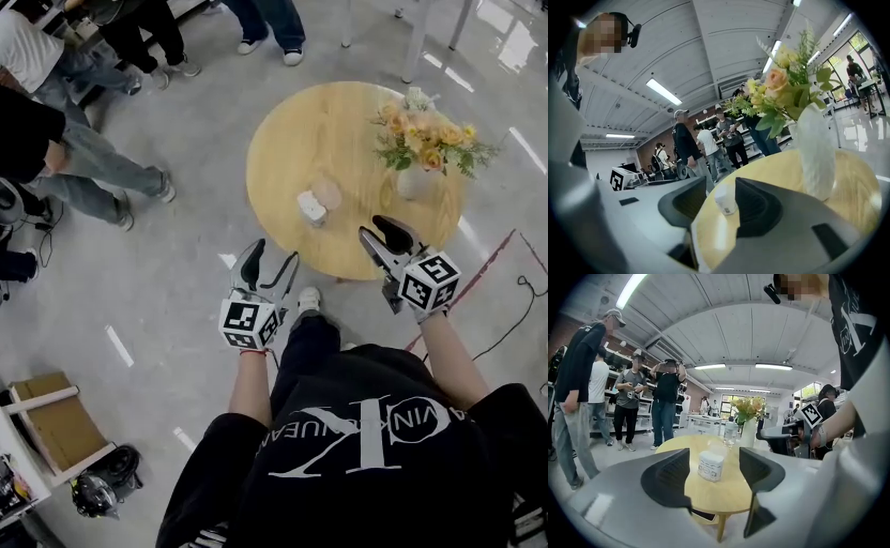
(1) Can you tell how far the surface at x=649, y=137 is from the camera (feet)? Roughly is fine.
Solution: 12ft
(2) distance from camera to the surface at x=661, y=128 (feet)? Roughly is fine.
Solution: 12ft
(3) Is the separation between the container located at x=725, y=200 and the camera under 0.91ft?
Solution: yes
(4) From where the camera is, is the surface at x=679, y=169 the more distant one compared to the surface at x=723, y=156?
Solution: no
(5) please estimate depth for the surface at x=661, y=124
In feet, please. Roughly is fine.
Solution: 11ft
(6) From the camera's point of view, is the surface at x=660, y=121 or the surface at x=662, y=106 farther away?
Solution: the surface at x=660, y=121
(7) Quick check: how far is the container located at x=725, y=200 from the surface at x=660, y=121 (feet)? Roughly is fine.
Solution: 14ft
